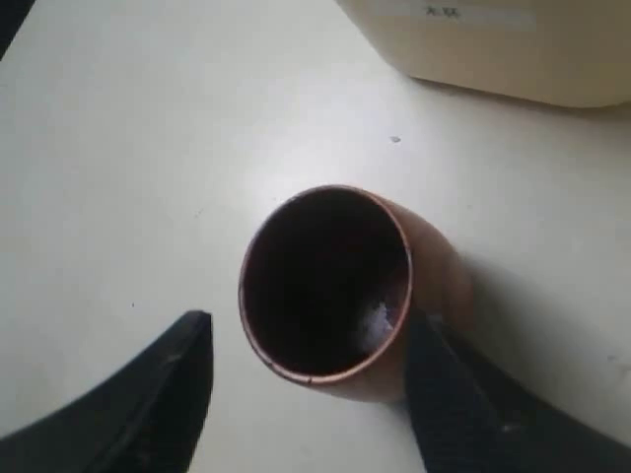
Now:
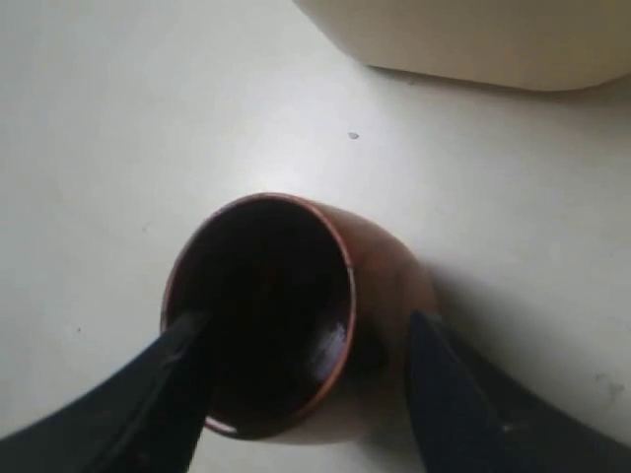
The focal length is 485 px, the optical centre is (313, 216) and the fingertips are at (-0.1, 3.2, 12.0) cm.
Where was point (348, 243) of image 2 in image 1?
[406, 229]
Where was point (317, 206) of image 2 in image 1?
[379, 198]
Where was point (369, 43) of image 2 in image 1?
[412, 57]
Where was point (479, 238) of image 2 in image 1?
[507, 234]
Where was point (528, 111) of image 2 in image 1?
[554, 125]
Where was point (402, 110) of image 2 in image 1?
[440, 118]
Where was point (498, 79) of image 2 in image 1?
[528, 95]
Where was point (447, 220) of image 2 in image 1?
[479, 217]
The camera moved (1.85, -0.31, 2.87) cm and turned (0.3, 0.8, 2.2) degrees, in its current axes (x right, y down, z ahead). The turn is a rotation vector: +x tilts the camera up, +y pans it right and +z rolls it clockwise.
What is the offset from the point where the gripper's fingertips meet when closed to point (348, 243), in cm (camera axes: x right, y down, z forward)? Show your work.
In image 1: (406, 229)
Lens distortion: small
Without the rotation = (406, 229) rotated by (-0.3, -0.8, -2.2) degrees = (399, 228)
Disparity in x = 399 - 348 = 51 px
Pixels from centre = 399 - 313 = 86 px
Depth = (focal length · move right - pixels from centre · move ahead) / disparity = (485 · 1.85 - 86 · 2.87) / 51 = (897.25 - 246.82) / 51 = 650.43 / 51 = 12.8 cm
Right of the camera = (x - centre x) · depth / focal length = (348 - 313) · 12.8 / 485 = 0.9 cm
Down from the camera = (y - centre y) · depth / focal length = (243 - 216) · 12.8 / 485 = 0.7 cm
Offset = (right, down, depth) - fingertips = (0.9, 0.7, 12.8) - (-0.1, 3.2, 12.0) = (1.0, -2.5, 0.8) cm
Between the fingers? no
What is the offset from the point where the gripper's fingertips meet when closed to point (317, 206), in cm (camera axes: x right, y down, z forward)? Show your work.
In image 1: (379, 198)
Lens distortion: small
Without the rotation = (379, 198) rotated by (-0.3, -0.8, -2.2) degrees = (371, 198)
Disparity in x = 371 - 317 = 54 px
Pixels from centre = 371 - 313 = 58 px
Depth = (focal length · move right - pixels from centre · move ahead) / disparity = (485 · 1.85 - 58 · 2.87) / 54 = (897.25 - 166.46) / 54 = 730.79 / 54 = 13.5 cm
Right of the camera = (x - centre x) · depth / focal length = (317 - 313) · 13.5 / 485 = 0.1 cm
Down from the camera = (y - centre y) · depth / focal length = (206 - 216) · 13.5 / 485 = -0.3 cm
Offset = (right, down, depth) - fingertips = (0.1, -0.3, 13.5) - (-0.1, 3.2, 12.0) = (0.2, -3.5, 1.5) cm
Between the fingers? no
